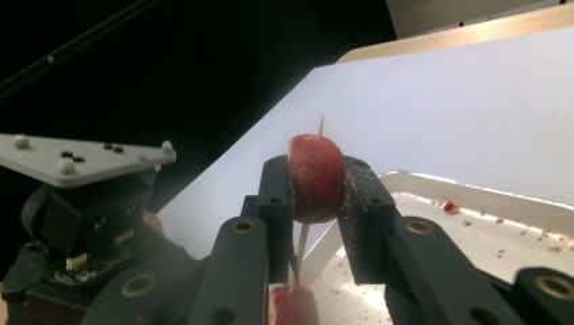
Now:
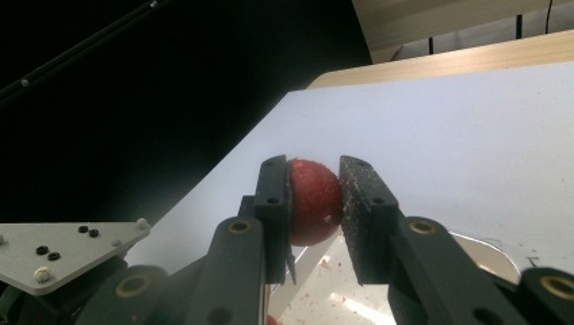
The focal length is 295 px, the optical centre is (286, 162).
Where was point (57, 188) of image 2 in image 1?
hidden
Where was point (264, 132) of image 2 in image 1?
[288, 106]
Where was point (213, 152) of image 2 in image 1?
[232, 134]
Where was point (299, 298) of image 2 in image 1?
[332, 268]
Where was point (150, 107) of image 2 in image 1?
[171, 87]
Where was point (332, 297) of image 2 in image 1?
hidden
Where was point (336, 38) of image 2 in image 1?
[361, 20]
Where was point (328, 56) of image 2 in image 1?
[352, 38]
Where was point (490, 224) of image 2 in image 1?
[564, 189]
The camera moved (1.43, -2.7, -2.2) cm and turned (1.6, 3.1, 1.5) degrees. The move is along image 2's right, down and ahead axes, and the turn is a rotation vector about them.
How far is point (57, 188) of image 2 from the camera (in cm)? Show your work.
Match in image 1: hidden, so can't triangulate
Depth by eye ~ 90.5 cm
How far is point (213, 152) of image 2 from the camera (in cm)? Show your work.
Match in image 1: (232, 134)
Lens distortion: small
Without the rotation = (232, 134) rotated by (-1.6, -3.1, -1.5) degrees = (215, 144)
Shift in y = 144 - 152 = -8 px, too small to triangulate
Depth by eye ~ 109.2 cm
